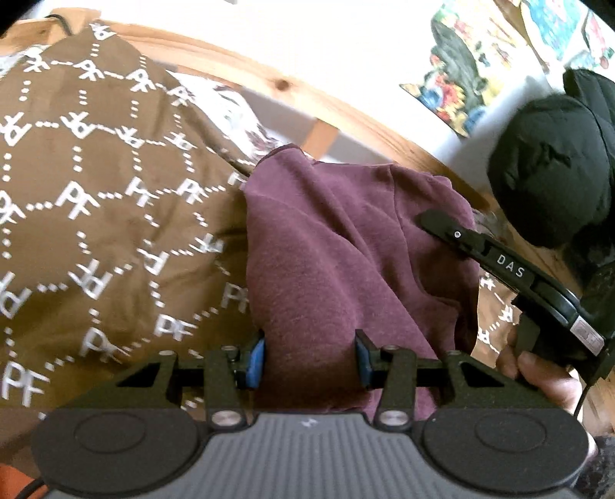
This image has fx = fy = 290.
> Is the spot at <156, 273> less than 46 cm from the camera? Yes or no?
yes
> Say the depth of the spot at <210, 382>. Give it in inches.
3.0 in
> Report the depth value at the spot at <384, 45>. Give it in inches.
16.5 in
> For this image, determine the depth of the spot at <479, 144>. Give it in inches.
23.3 in
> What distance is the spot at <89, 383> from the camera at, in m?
0.137 m
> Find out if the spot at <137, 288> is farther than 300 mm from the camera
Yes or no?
no
